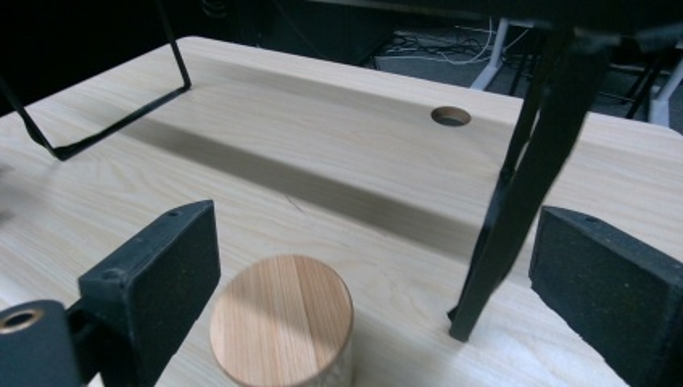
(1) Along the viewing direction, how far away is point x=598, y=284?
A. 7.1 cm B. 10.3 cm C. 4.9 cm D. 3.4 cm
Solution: A
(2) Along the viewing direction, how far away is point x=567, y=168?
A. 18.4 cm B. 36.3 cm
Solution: B
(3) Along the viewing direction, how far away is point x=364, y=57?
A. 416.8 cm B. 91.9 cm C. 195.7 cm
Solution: C
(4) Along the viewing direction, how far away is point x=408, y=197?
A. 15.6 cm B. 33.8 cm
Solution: B
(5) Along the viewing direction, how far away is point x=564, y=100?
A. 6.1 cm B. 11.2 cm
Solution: B
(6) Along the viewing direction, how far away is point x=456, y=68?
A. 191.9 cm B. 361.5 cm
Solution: A
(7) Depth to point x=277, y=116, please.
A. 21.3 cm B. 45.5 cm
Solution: B
